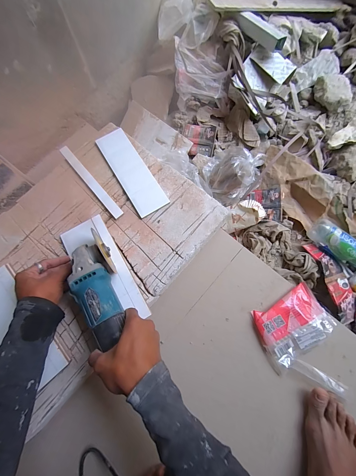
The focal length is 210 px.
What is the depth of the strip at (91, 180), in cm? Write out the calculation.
Opposite edges: (61, 147), (120, 216)
True span ~ 21.7 cm
Span in the image = sqrt((120 - 61)**2 + (216 - 147)**2) = 91 px
Distance from the camera = focal length * true span / span in the image = 210 * 21.7 / 91 = 50.1 cm
